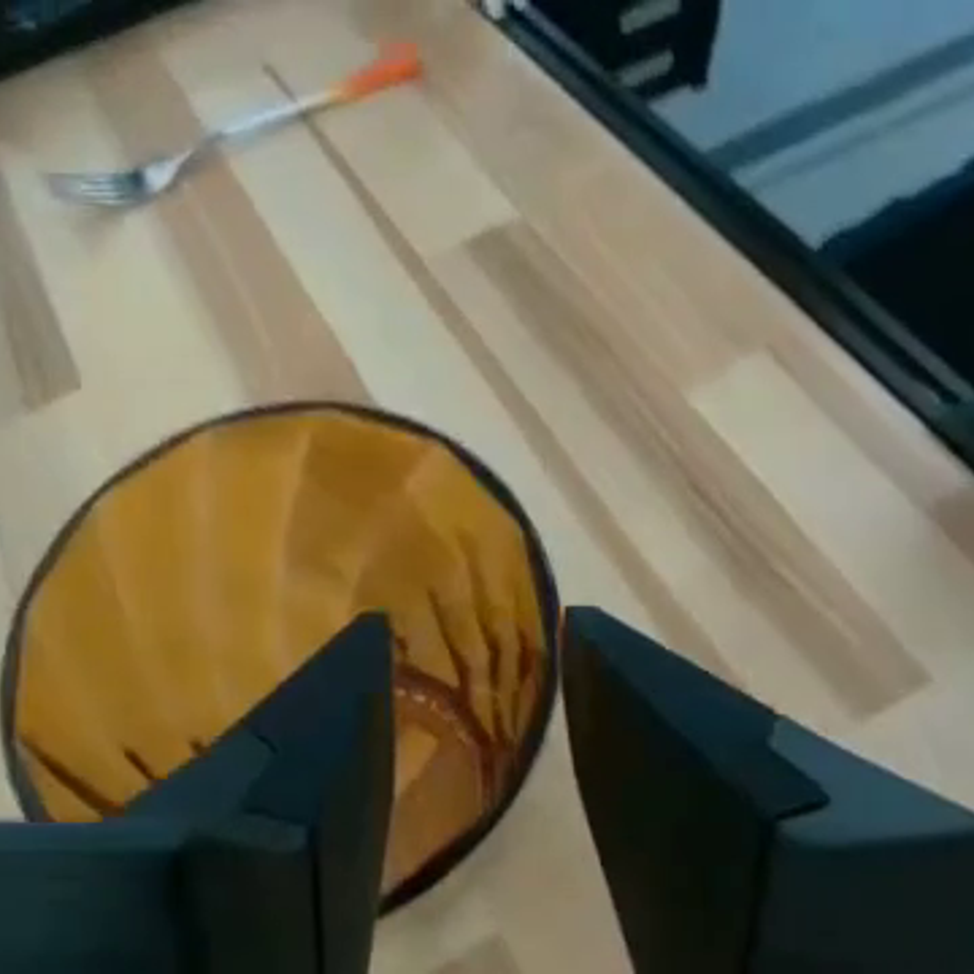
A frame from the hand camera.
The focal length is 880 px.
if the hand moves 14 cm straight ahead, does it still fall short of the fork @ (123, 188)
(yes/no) yes
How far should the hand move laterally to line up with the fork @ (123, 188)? left: 126 mm
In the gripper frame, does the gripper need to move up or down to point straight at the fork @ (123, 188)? up
